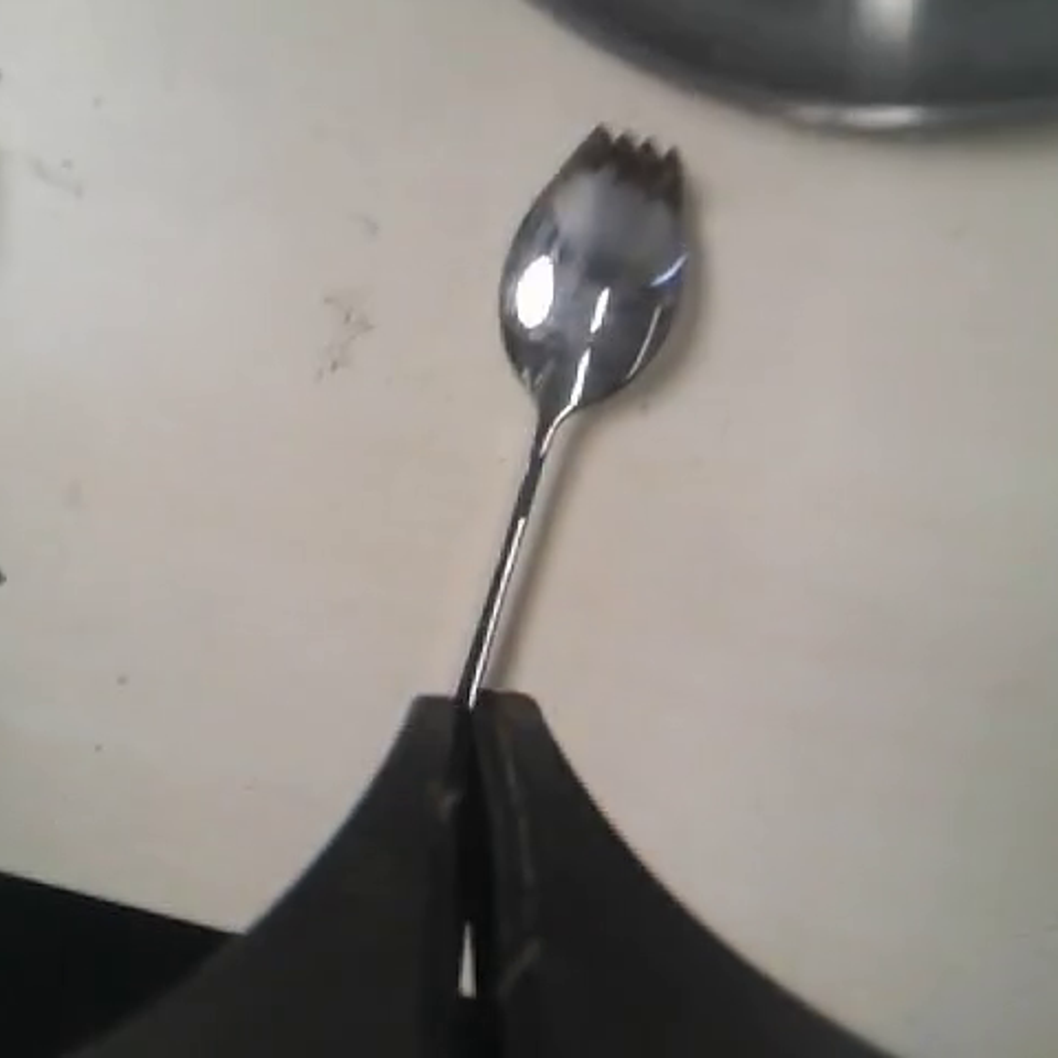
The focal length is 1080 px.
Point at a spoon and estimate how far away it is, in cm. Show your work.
Location: (594, 265)
Edges: (459, 683), (640, 140)
Span in pixels = √((640 − 459)² + (683 − 140)²) = 572 px
True span ≈ 13.5 cm
Distance from the camera = focal length × true span ÷ span in pixels = 1080 × 13.5 ÷ 572 = 25.5 cm
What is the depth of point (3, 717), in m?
0.29
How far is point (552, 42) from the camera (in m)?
0.24
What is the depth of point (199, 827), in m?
0.28
